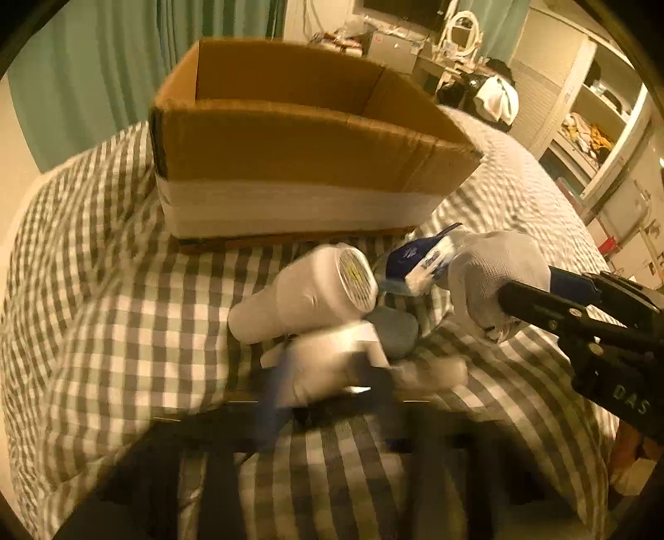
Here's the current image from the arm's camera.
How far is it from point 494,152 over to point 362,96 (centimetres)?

30.0 cm.

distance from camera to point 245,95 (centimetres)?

21.5 cm.

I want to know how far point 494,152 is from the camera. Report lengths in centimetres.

36.2 cm.

